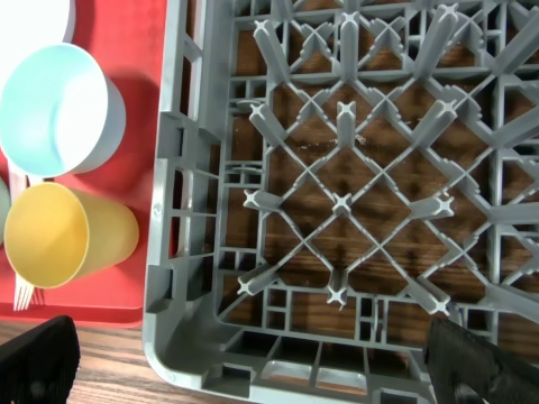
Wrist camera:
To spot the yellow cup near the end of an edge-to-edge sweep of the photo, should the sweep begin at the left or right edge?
right
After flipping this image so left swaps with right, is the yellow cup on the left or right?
right
